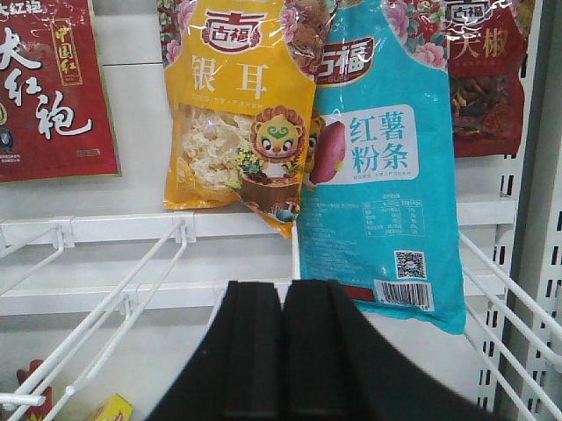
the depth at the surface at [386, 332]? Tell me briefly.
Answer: 61.8 cm or so.
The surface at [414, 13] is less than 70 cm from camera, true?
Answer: Yes
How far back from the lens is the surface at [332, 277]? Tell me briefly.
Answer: Its depth is about 46.8 cm.
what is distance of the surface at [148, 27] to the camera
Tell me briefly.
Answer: 49.7 cm or so.
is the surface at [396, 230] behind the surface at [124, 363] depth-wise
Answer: No
